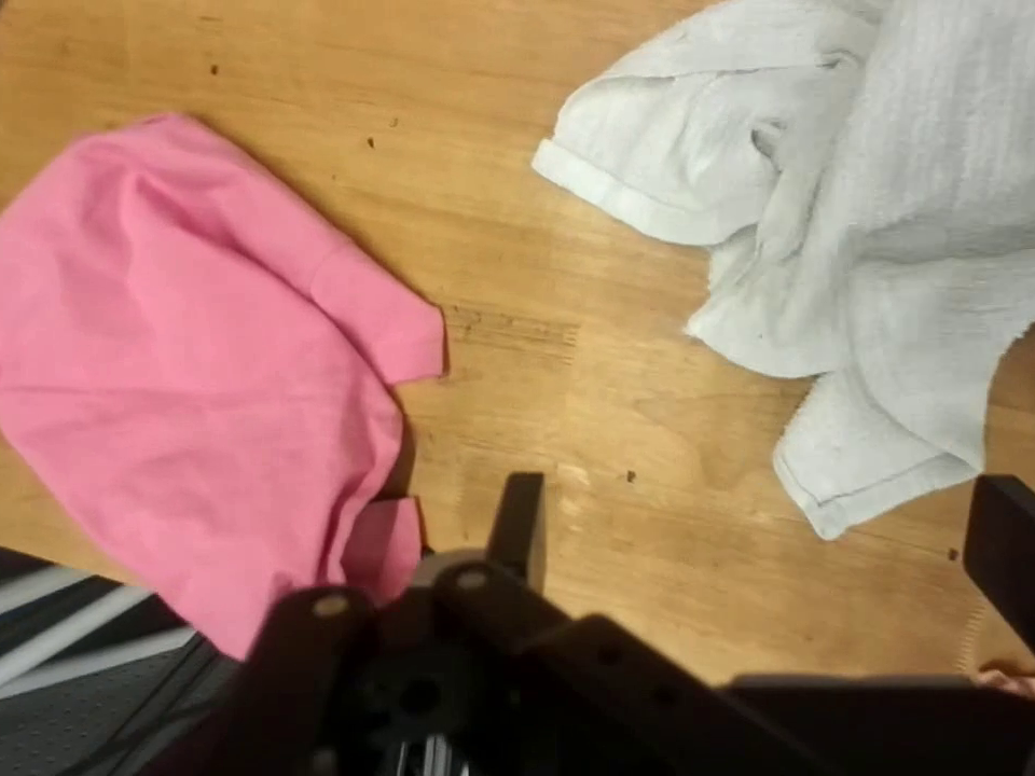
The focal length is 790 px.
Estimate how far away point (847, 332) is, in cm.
30.6
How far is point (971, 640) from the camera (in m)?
0.388
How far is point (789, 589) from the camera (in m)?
0.402
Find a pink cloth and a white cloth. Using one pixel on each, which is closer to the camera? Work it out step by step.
Pink cloth: at (182, 337), depth ≈ 40.5 cm
White cloth: at (892, 147), depth ≈ 27.5 cm
Depths: 27.5 < 40.5
Answer: white cloth
